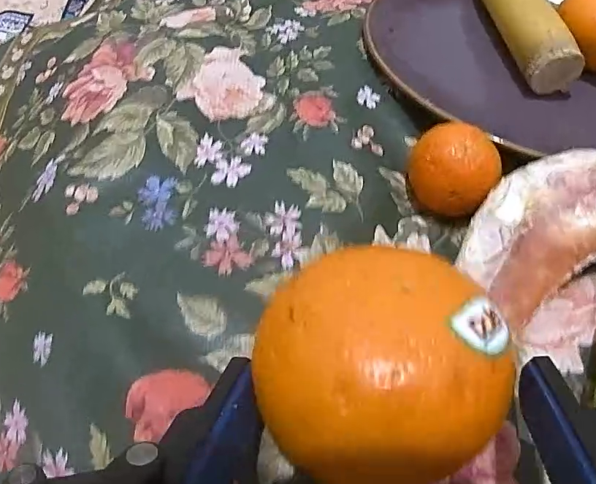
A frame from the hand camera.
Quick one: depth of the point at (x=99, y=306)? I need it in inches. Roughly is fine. I'd say 5 inches.
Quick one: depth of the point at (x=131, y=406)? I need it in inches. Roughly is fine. I'd say 5 inches.
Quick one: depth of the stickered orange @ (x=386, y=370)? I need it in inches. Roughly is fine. I'd say 3 inches.
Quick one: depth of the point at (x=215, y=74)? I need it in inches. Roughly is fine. I'd say 8 inches.
